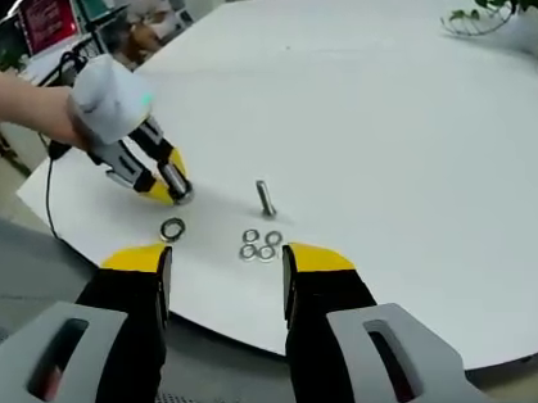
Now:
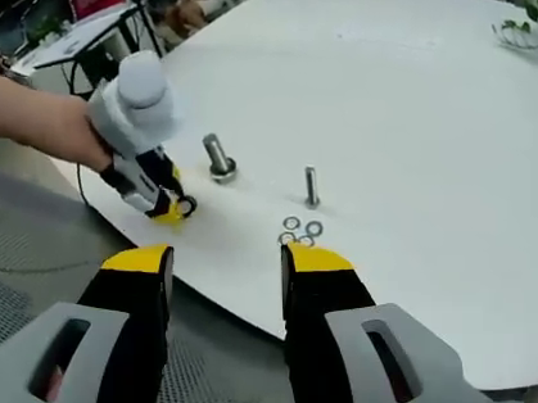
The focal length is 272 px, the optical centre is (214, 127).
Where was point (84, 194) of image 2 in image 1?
[53, 227]
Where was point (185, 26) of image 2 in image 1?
[140, 52]
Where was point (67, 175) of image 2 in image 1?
[36, 209]
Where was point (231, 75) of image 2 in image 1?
[183, 97]
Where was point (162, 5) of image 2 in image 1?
[116, 33]
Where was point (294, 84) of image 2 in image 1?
[244, 100]
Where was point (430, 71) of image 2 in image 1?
[379, 70]
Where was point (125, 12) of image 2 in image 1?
[78, 43]
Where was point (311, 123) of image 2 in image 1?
[262, 137]
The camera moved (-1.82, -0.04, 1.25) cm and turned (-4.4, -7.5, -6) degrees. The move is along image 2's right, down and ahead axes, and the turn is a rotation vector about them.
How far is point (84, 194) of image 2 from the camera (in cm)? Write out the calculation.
In image 1: (53, 227)
Lens distortion: too large to triangulate
Estimated depth ≈ 42.2 cm
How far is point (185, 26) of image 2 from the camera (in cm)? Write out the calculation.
In image 1: (140, 52)
Lens distortion: too large to triangulate
Estimated depth ≈ 253.6 cm
